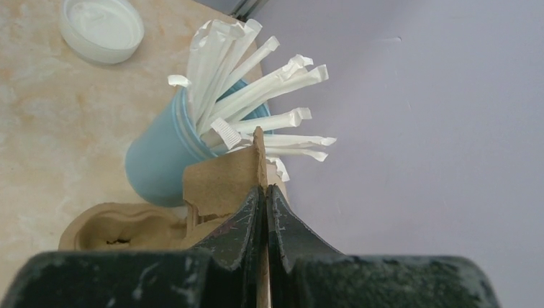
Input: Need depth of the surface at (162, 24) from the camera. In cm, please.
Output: About 49.2 cm
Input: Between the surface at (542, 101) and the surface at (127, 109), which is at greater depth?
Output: The surface at (127, 109)
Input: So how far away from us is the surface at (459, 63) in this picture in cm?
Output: About 35.9 cm
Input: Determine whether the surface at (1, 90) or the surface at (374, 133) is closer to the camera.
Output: The surface at (1, 90)
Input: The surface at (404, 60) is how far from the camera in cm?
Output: About 41.0 cm
